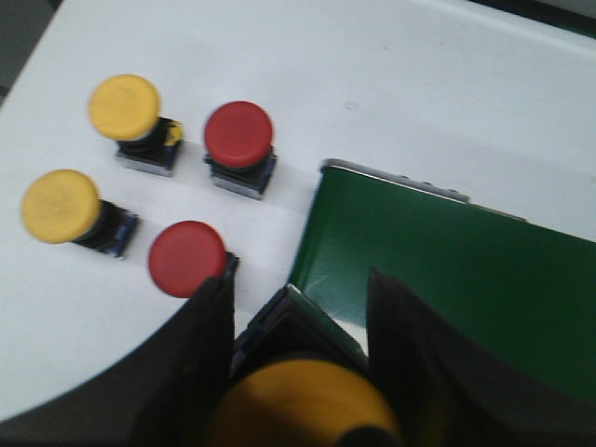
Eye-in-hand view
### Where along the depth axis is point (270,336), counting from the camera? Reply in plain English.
Looks like 14.4 centimetres.

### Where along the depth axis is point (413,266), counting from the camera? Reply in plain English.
Looks like 23.6 centimetres.

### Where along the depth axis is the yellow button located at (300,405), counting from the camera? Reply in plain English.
Looks like 9.3 centimetres.

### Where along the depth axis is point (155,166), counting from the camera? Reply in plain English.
Looks like 29.1 centimetres.

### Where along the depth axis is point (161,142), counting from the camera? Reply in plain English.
Looks like 27.9 centimetres.

